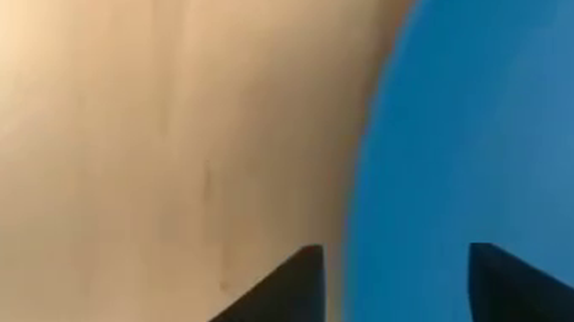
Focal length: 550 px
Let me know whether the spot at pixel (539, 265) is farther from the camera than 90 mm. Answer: Yes.
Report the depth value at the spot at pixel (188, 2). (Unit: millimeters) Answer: 123 mm.
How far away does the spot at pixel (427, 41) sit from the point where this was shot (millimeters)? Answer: 129 mm.
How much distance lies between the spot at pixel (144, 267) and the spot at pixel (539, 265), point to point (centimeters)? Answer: 11.2 cm.
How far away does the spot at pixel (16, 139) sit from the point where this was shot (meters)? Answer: 0.118 m.
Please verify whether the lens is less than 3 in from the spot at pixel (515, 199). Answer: No.
